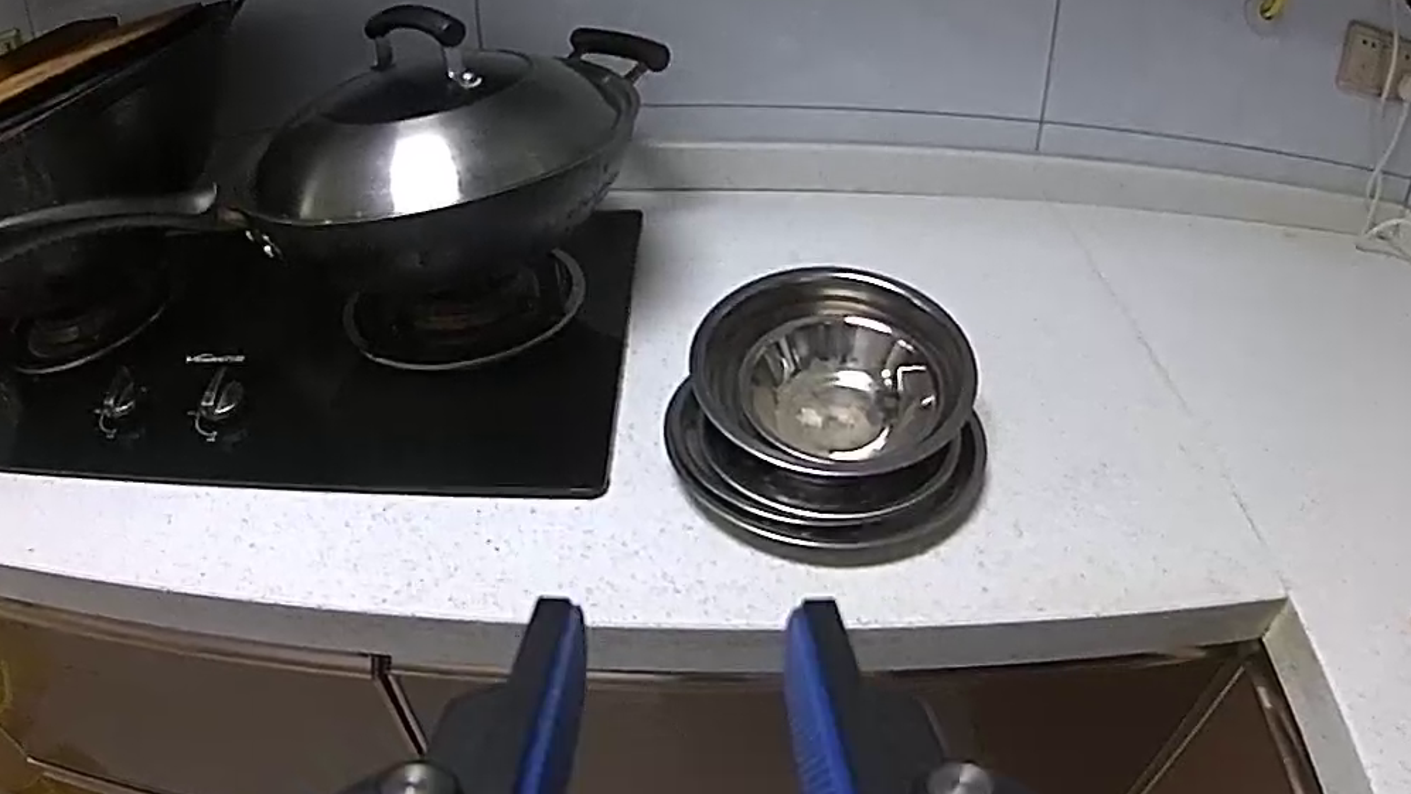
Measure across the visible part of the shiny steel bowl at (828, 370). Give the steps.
True size ≈ 17.5 cm
Opposite edges: (691, 372), (975, 372)
Size in the image = 975 − 691 = 284 px
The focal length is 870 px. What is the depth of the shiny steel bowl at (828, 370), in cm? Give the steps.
Depth = focal length × true size / size in the image = 870 × 17.5 / 284 = 53.6 cm
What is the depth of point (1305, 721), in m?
0.394
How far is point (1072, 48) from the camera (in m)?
0.771
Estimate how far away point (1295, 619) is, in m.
0.425
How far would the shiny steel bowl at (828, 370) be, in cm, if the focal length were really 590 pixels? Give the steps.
Depth = focal length × true size / size in the image = 590 × 17.5 / 284 = 36.4 cm
